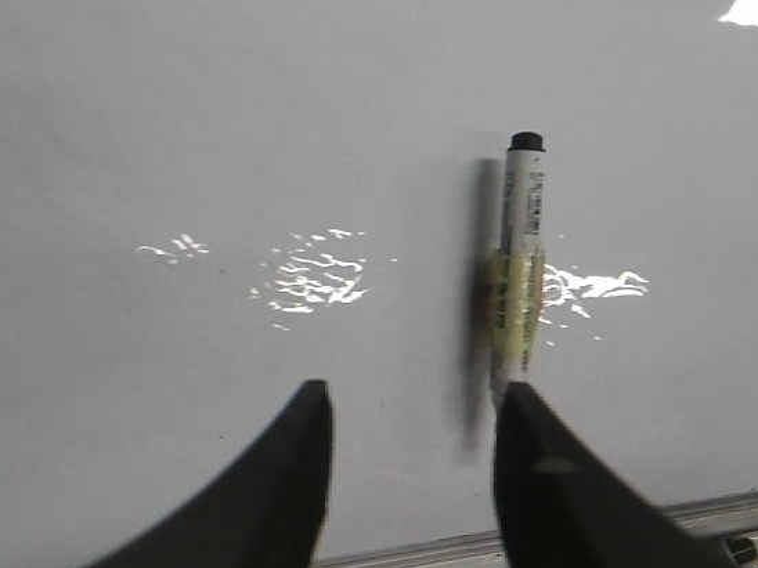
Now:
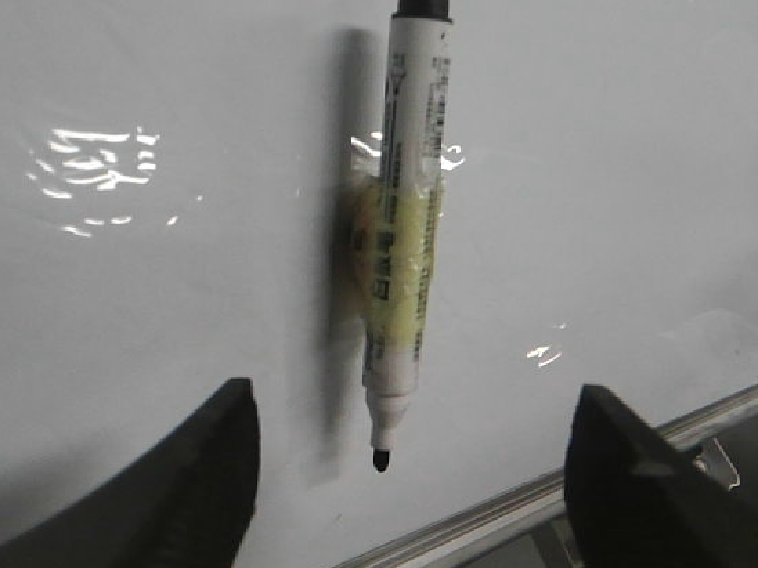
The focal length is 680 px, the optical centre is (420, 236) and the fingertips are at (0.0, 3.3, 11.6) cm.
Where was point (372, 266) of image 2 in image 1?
[494, 306]
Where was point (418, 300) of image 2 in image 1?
[524, 328]
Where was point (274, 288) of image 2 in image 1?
[432, 322]
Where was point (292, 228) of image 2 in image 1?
[444, 285]
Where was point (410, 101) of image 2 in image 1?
[516, 200]
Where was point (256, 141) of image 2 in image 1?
[423, 229]
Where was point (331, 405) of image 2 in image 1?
[471, 408]
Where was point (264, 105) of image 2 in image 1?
[429, 207]
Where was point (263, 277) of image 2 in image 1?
[425, 314]
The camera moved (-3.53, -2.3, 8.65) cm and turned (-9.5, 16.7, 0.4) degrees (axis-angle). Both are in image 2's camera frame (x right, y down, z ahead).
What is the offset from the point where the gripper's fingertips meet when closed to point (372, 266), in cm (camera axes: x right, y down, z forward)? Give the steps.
In image 1: (494, 306)
Lens distortion: small
Corrected for the turn = (494, 306) rotated by (9.5, -16.7, -0.4) degrees = (294, 192)
Disparity in x = 294 - 372 = -78 px
Pixels from centre = 294 - 420 = -126 px
Depth = (focal length * move right - pixels from centre * move ahead) / disparity = (680 * (-3.53) - (-126) * 8.65) / (-78) = (-2400.4 - (-1089.9)) / (-78) = -1310.5 / (-78) = 16.8 cm
Right of the camera = (x - centre x) * depth / focal length = (372 - 420) * 16.8 / 680 = -1.2 cm
Down from the camera = (y - centre y) * depth / focal length = (266 - 236) * 16.8 / 680 = 0.7 cm
Offset = (right, down, depth) - fingertips = (-1.2, 0.7, 16.8) - (0.0, 3.3, 11.6) = (-1.2, -2.6, 5.2) cm
Would the fingertips close on that exact spot? no
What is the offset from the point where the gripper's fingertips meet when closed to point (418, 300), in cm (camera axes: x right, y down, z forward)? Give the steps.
In image 1: (524, 328)
Lens distortion: small
Corrected for the turn = (524, 328) rotated by (9.5, -16.7, -0.4) degrees = (324, 214)
Disparity in x = 324 - 418 = -94 px
Pixels from centre = 324 - 420 = -96 px
Depth = (focal length * move right - pixels from centre * move ahead) / disparity = (680 * (-3.53) - (-96) * 8.65) / (-94) = (-2400.4 - (-830.4)) / (-94) = -1570 / (-94) = 16.7 cm
Right of the camera = (x - centre x) * depth / focal length = (418 - 420) * 16.7 / 680 = 0.0 cm
Down from the camera = (y - centre y) * depth / focal length = (300 - 236) * 16.7 / 680 = 1.6 cm
Offset = (right, down, depth) - fingertips = (0.0, 1.6, 16.7) - (0.0, 3.3, 11.6) = (0.0, -1.7, 5.1) cm
Would the fingertips close on that exact spot? no
